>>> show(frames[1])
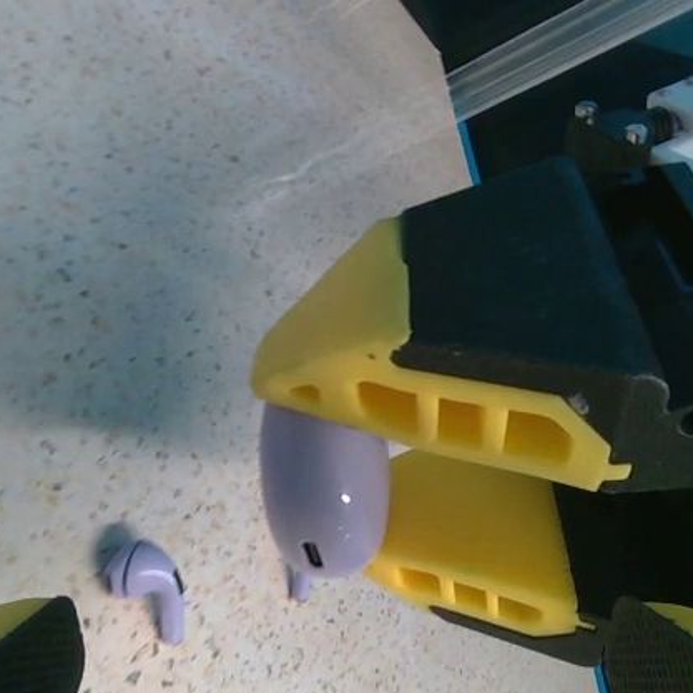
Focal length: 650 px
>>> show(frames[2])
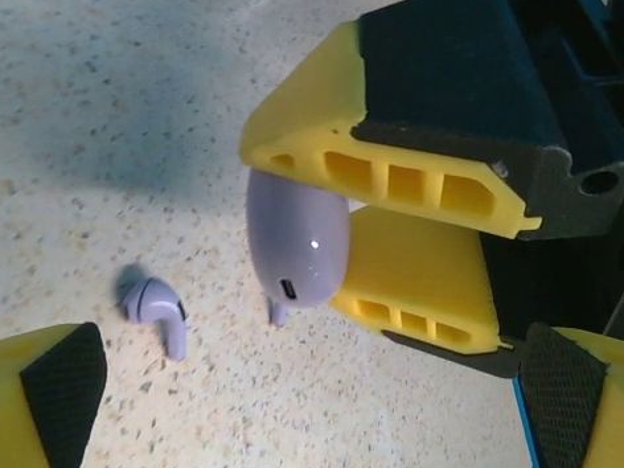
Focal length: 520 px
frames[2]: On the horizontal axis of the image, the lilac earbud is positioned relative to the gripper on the left.
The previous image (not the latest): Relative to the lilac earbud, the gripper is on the right.
